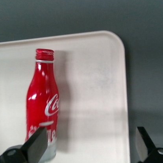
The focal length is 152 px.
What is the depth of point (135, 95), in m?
0.272
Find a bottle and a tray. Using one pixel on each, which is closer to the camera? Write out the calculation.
Bottle: at (43, 105), depth ≈ 25.0 cm
Tray: at (93, 81), depth ≈ 28.2 cm
Compare the depths: 25.0 < 28.2
Closer to the camera: bottle
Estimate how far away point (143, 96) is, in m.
0.270
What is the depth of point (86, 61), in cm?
28.2
